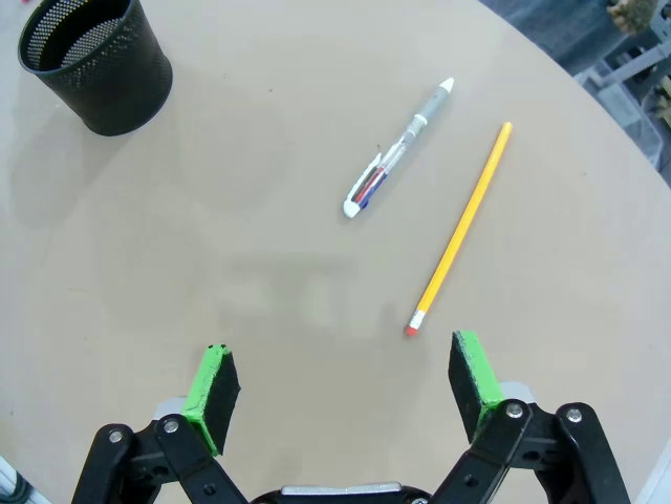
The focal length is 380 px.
depth of the surface at (220, 30)
(in mm) Answer in a sentence. Answer: From the lens, the surface at (220, 30) is about 252 mm away.
how far away is the surface at (499, 179) from the camera in this shot
(in mm) Answer in a sentence. Answer: The camera sees the surface at (499, 179) at a depth of 275 mm.
Could you check if the yellow pencil seen at (462, 228) is closer to the camera than 100 mm? Answer yes or no. Answer: no
